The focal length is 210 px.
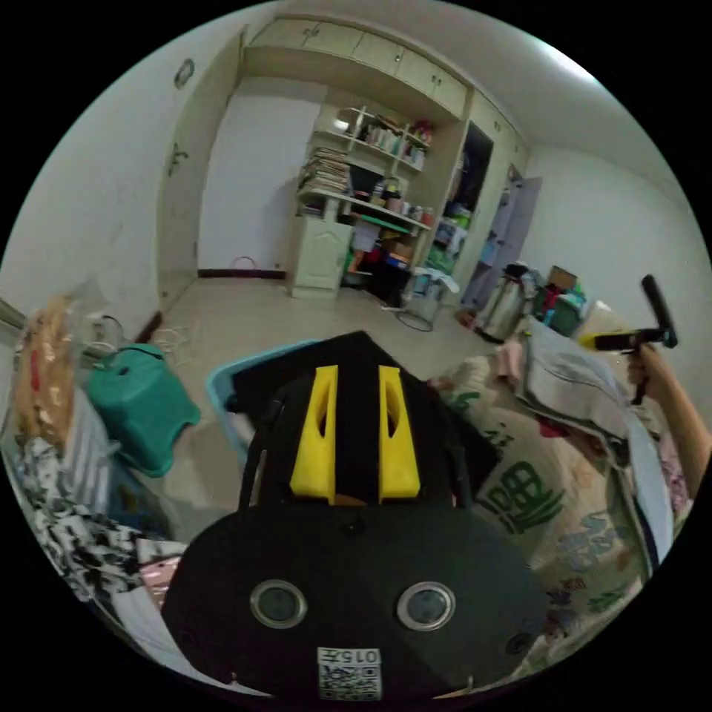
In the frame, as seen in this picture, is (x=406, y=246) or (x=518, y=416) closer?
(x=518, y=416)

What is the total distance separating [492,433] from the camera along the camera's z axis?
2.004ft

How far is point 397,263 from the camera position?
2.797 m

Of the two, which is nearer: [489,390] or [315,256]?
[489,390]

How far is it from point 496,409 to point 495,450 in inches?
5.61

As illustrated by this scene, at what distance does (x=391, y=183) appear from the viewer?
228.5 centimetres

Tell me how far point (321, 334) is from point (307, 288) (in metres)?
0.865

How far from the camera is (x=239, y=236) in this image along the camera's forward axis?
225.3 centimetres

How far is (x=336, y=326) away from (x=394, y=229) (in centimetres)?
175.5

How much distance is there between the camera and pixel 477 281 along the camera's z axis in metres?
3.552

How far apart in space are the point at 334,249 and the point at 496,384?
90.42 inches

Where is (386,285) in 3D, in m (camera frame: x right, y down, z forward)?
(0.427, -1.161, 2.997)

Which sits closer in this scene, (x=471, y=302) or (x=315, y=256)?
(x=315, y=256)

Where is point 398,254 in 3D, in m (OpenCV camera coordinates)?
(0.594, -1.578, 2.747)

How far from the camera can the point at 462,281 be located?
3155 mm

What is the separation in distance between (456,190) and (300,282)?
8.730ft

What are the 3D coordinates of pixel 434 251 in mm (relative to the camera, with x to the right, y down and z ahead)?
(1188, -1724, 2838)

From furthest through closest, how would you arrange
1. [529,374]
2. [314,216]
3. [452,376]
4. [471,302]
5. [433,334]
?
1. [471,302]
2. [433,334]
3. [314,216]
4. [452,376]
5. [529,374]

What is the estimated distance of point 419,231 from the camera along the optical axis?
2581mm

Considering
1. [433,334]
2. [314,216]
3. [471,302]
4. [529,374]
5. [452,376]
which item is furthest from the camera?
[471,302]

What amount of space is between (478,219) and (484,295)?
149.2 cm

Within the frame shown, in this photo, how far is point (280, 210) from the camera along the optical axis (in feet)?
7.425

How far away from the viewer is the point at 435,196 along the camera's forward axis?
7.597 ft
